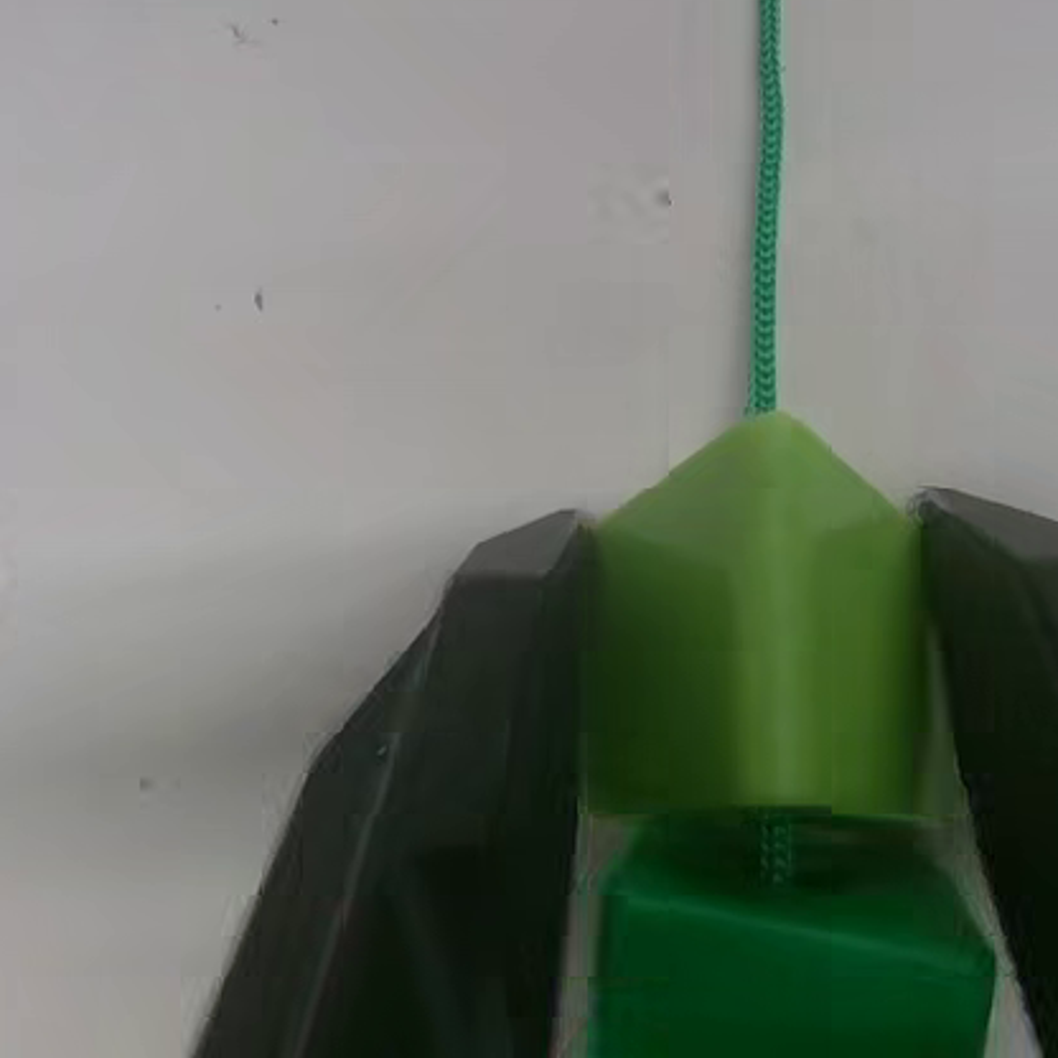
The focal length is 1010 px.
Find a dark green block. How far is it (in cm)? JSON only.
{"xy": [782, 954], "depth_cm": 7.6}
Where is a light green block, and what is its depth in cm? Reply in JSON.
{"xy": [751, 626], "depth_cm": 7.9}
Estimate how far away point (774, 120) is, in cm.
11.0
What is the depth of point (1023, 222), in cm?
10.5
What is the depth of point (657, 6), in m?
0.114
